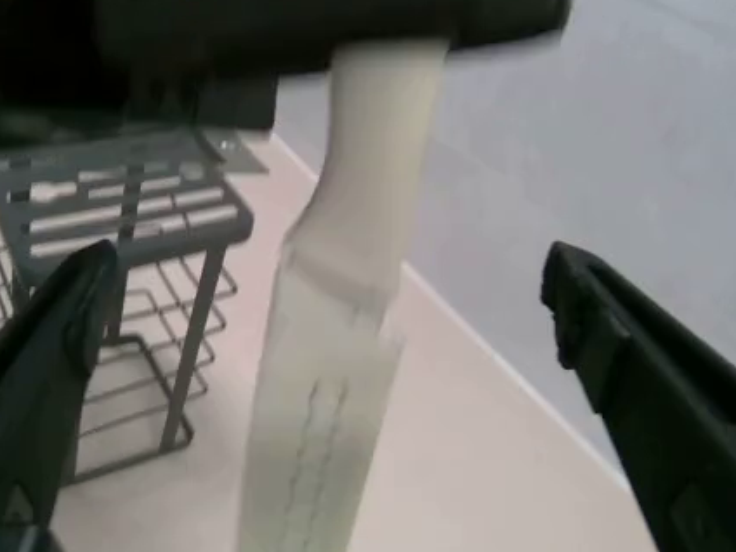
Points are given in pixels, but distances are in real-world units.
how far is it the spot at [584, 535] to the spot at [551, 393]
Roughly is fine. Roughly 0.15 meters
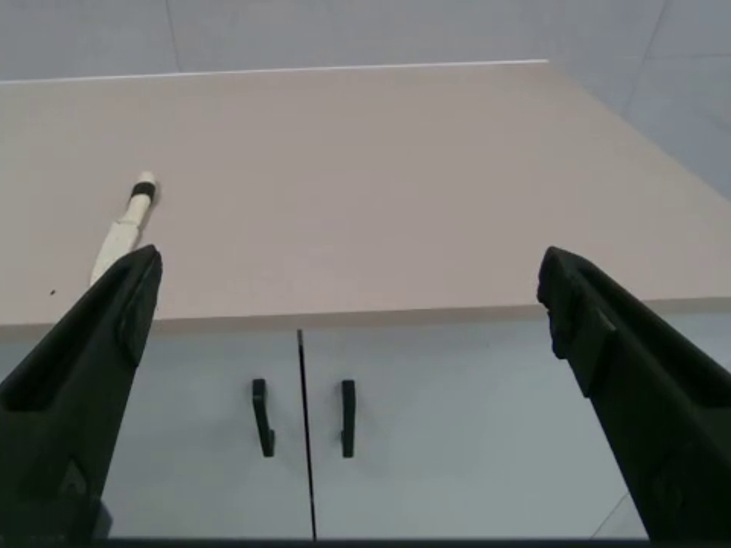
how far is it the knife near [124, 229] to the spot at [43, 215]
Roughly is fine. Roughly 0.09 meters
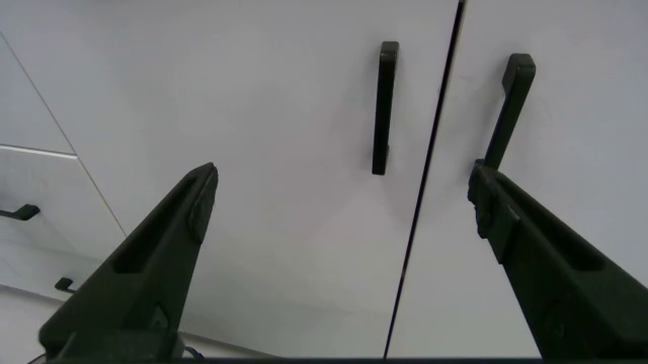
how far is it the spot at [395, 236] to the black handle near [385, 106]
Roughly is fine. Roughly 0.15 meters
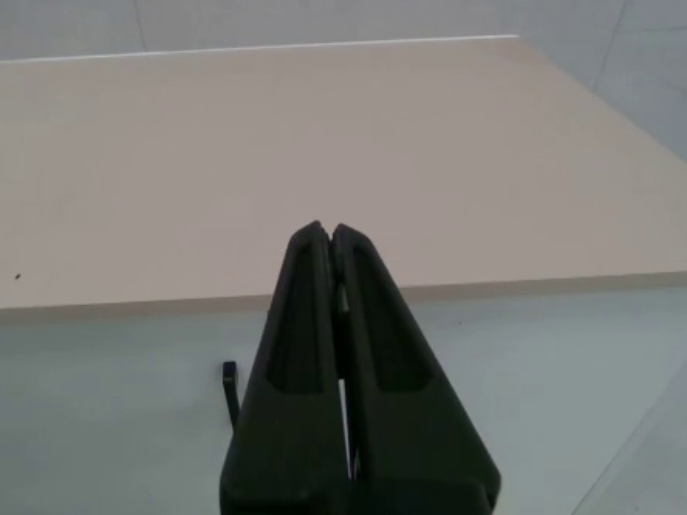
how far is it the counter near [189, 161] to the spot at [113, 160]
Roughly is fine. Roughly 0.08 meters
